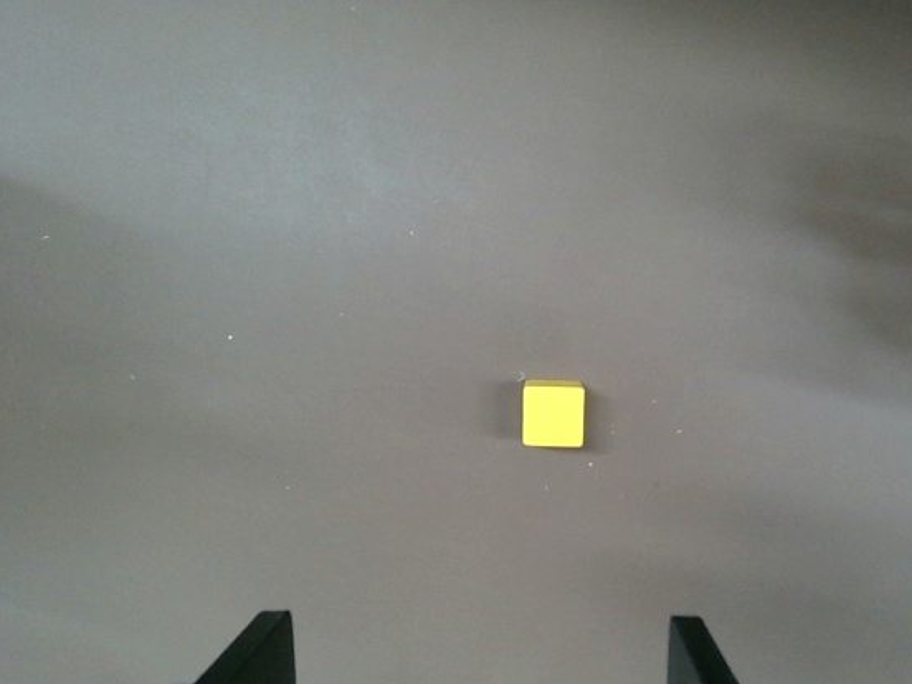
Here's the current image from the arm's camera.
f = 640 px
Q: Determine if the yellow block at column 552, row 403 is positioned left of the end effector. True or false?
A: False
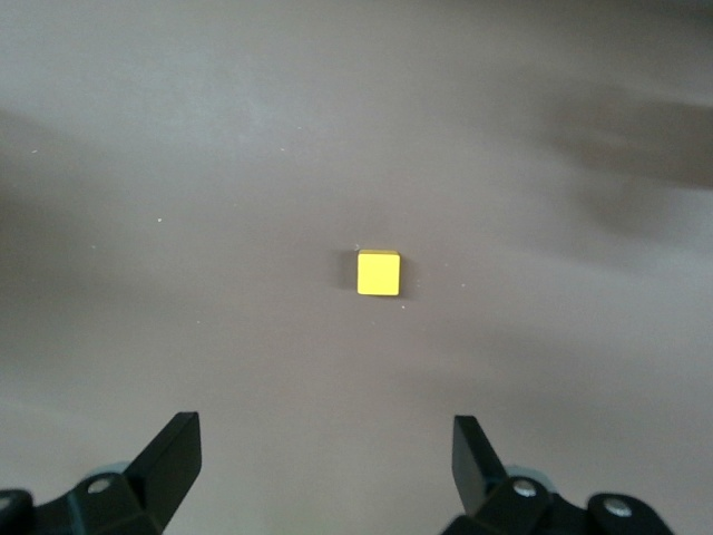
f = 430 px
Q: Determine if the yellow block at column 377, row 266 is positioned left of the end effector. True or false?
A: False
